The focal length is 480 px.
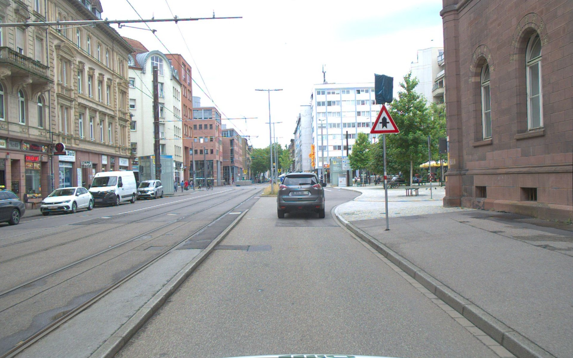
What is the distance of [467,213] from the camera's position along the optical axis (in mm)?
14876

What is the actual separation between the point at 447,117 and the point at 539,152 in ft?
19.2

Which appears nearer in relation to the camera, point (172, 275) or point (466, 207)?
point (172, 275)

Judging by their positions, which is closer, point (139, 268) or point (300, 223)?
point (139, 268)

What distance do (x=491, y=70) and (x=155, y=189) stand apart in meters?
35.7

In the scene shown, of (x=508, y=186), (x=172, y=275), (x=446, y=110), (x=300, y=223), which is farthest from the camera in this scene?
(x=446, y=110)

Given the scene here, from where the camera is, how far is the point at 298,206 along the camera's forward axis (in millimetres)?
17253

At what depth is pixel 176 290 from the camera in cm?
654

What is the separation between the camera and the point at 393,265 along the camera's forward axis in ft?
28.5

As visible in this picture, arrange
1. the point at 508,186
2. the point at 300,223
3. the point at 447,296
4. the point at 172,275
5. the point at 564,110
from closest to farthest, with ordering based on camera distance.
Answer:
the point at 447,296 < the point at 172,275 < the point at 564,110 < the point at 508,186 < the point at 300,223

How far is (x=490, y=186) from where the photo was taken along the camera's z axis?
622 inches

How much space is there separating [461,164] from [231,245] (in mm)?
10852

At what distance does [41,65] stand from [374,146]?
113 feet

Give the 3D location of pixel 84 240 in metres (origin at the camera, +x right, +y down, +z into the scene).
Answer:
(-5.39, 1.60, 12.55)

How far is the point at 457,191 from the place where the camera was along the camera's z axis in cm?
1822

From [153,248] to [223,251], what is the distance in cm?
167

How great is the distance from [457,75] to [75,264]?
48.9ft

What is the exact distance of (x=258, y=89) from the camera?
41.0 meters

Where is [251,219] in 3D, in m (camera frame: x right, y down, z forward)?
(-1.51, 1.56, 18.28)

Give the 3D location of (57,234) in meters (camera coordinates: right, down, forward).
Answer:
(-6.99, 1.67, 14.39)

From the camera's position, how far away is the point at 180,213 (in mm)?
22121

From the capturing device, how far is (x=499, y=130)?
50.3ft

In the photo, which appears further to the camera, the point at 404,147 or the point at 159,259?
the point at 404,147
